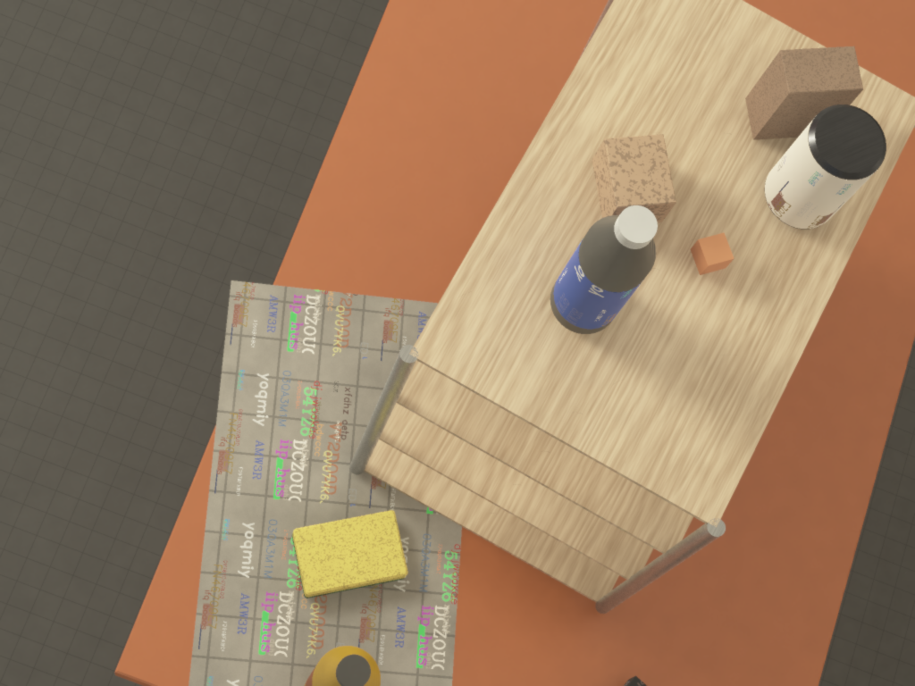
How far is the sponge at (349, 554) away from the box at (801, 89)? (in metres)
0.65 m
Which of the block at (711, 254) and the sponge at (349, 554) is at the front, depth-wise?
The block
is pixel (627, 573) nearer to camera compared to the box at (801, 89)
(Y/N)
N
